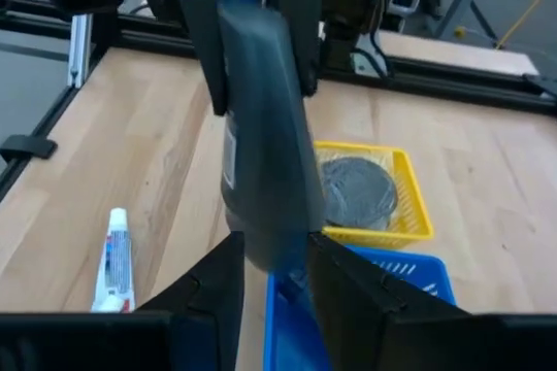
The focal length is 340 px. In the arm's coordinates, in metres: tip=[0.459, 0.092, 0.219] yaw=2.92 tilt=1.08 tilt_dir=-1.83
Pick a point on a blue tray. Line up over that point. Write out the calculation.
Blue tray: at (295, 351)
Where the gripper would land: below the picture
Gap right in the picture: about 0.051 m
Gap up in the picture: about 0.024 m
Picture right, in the arm's axes = (cos(yaw), sin(yaw)) = (cos(2.92), sin(2.92)) = (-0.976, 0.220)
Picture up, in the arm's axes = (-sin(yaw), cos(yaw)) = (-0.220, -0.976)
Move = gap right * picture right + gap up * picture up = 0.051 * (-0.976, 0.220) + 0.024 * (-0.220, -0.976) = (-0.055, -0.012) m
New position = tip + move = (0.459, 0.092) + (-0.055, -0.012) = (0.404, 0.080) m
Length of the move = sqrt((-0.055)^2 + (-0.012)^2) = 0.056 m
Lined up already (within 0.02 m)? 0.056 >= 0.02, so no
